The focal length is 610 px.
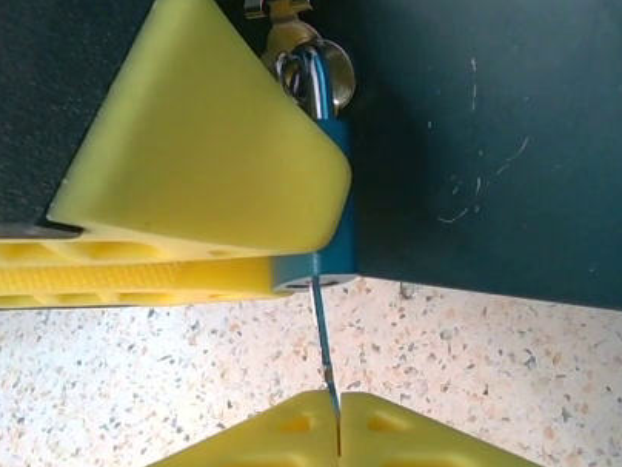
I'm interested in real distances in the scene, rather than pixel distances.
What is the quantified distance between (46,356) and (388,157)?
22.7 cm

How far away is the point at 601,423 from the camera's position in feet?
0.520

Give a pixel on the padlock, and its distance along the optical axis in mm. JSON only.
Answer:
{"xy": [344, 213], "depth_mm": 91}

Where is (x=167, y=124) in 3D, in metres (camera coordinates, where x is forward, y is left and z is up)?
(0.072, 0.017, 0.013)

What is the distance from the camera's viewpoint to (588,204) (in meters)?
0.095

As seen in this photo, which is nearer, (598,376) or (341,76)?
(341,76)

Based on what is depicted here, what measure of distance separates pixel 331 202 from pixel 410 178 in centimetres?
2.7

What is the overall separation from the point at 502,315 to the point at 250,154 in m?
0.130

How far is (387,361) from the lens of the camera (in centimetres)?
19.7

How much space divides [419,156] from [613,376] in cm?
9.9

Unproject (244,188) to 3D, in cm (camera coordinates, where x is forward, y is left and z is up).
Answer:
(8.0, 0.9, 0.6)

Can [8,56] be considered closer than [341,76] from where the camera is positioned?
Yes

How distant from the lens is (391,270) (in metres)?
0.117

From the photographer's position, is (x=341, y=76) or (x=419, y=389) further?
(x=419, y=389)

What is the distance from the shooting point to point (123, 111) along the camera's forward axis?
0.229 ft

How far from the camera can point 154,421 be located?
232mm

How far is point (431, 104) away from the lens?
103 millimetres

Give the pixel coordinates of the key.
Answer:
(322, 342)

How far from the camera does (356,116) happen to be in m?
0.111
